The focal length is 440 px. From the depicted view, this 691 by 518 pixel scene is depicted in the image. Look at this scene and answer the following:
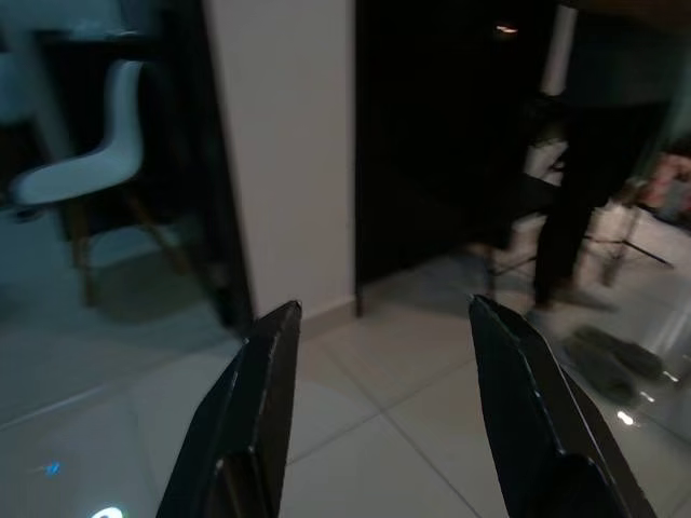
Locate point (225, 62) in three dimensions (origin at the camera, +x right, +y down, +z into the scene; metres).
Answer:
(-0.238, -0.382, 0.837)

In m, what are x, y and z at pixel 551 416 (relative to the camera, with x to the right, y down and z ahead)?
(0.032, 0.025, 0.069)

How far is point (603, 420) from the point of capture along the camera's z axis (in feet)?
0.23

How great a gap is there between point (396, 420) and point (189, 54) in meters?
0.90

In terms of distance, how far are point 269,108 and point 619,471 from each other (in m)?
0.94

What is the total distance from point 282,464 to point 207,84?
897 millimetres

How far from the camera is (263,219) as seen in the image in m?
1.01

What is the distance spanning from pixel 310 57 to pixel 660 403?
112.3 cm

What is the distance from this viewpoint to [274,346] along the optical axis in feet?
0.28

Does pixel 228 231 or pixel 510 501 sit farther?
pixel 228 231

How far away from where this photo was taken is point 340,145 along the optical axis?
1033mm

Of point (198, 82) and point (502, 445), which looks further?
point (198, 82)

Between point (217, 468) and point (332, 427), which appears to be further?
point (332, 427)

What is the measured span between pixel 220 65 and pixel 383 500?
2.945ft

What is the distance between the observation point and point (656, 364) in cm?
111.7

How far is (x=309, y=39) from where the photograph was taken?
0.89 metres

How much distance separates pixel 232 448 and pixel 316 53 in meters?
0.96

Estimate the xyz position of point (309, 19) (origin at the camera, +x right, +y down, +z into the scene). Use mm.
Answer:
(-80, -484, 876)

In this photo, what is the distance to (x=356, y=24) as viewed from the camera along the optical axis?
93.4 cm

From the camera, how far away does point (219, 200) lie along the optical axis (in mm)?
977

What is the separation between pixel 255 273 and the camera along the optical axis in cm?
106.4
